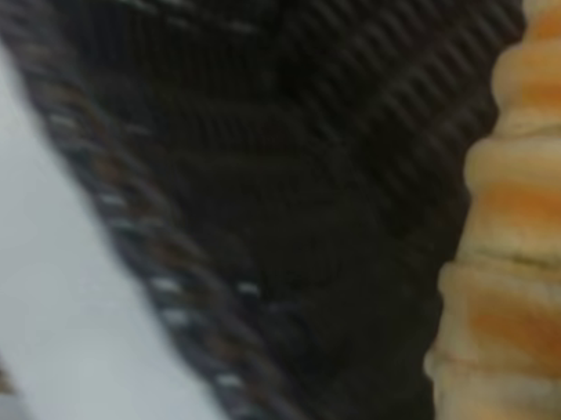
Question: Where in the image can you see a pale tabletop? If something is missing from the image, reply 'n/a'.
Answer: (26,329)

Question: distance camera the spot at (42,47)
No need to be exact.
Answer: About 19 centimetres

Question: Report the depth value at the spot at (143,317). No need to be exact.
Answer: About 28 centimetres

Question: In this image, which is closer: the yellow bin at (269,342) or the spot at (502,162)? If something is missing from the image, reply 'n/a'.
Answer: n/a

